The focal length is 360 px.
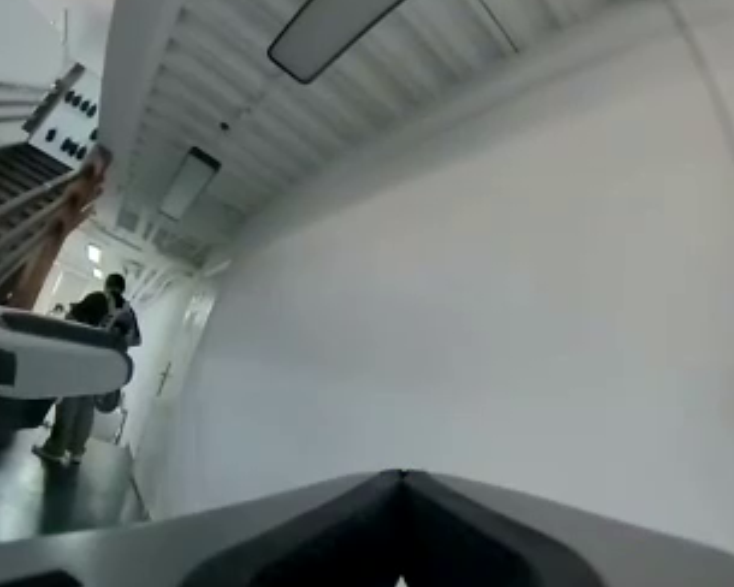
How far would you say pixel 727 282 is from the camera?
0.441 meters

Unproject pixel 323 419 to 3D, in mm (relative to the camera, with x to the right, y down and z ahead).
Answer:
(-146, 412, 1158)

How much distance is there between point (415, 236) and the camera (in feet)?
3.975

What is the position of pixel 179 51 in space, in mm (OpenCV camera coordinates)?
(-1078, -1343, 1739)

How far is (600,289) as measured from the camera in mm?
634

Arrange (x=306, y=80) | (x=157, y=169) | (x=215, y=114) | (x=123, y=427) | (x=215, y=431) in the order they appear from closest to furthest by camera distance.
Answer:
(x=306, y=80), (x=215, y=431), (x=215, y=114), (x=157, y=169), (x=123, y=427)

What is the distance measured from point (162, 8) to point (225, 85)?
66.8 centimetres

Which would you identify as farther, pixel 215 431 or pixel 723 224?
pixel 215 431

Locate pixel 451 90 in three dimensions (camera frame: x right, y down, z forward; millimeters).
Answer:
(366, -930, 1502)

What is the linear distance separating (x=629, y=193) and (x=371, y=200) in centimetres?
109.7

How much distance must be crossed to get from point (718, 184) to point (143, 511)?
12.300 feet

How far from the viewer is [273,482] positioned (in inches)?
48.50

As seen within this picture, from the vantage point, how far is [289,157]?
7.912 ft

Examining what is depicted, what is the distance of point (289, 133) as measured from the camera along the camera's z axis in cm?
218.0

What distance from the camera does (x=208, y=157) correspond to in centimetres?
213.4

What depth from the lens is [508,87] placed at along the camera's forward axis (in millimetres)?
1174

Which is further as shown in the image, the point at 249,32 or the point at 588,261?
the point at 249,32

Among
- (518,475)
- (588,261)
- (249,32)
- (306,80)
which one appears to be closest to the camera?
(518,475)

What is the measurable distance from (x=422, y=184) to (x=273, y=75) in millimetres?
1127

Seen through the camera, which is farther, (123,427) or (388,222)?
(123,427)

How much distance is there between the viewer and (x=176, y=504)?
6.326 feet

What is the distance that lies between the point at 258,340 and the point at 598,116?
1.766 metres

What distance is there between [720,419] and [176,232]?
15.181 ft
